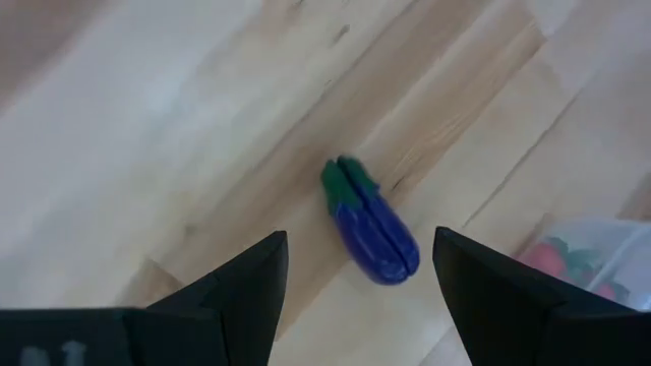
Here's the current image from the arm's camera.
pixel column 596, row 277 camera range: 166 mm.
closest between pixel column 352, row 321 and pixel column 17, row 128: Pixel column 17, row 128.
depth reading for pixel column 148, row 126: 161 mm.
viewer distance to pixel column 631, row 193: 245 mm.
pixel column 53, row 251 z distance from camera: 157 mm.
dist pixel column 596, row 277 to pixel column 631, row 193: 127 mm.
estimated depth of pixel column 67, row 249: 159 mm.
